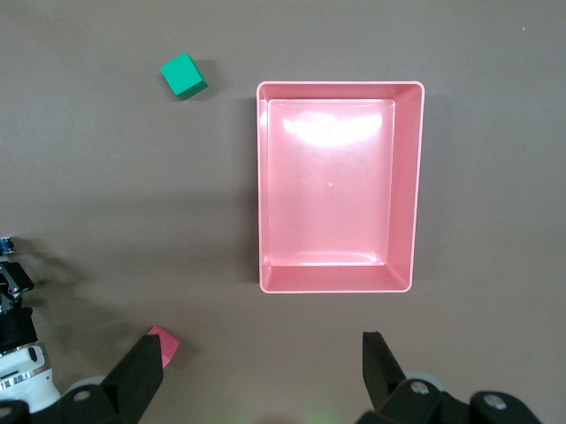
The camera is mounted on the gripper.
1. In this photo, does the pink tray at pixel (416, 185) lie less than 1.2 meters from the point the shot was taken from?
A: Yes
B: No
A
2. How much distance separates the camera from point (150, 203)?
A: 0.416 meters
B: 0.617 meters
B
3. What distance separates point (262, 174) from the pink tray at pixel (416, 185)?
A: 0.088 meters
B: 0.142 meters
C: 0.376 meters
D: 0.231 meters
D
4. i need the depth for point (293, 21)
A: 0.382 meters
B: 0.558 meters
B
5. Point (21, 361) is it farther from camera than point (542, 109)?
A: Yes
B: No
B
6. From this vantage point, how far off is point (478, 117)?
A: 0.959 meters
B: 0.586 meters
B
7. Quick one: depth of point (262, 174)?
A: 1.153 meters
B: 0.774 meters
C: 1.719 meters
D: 0.519 meters
D
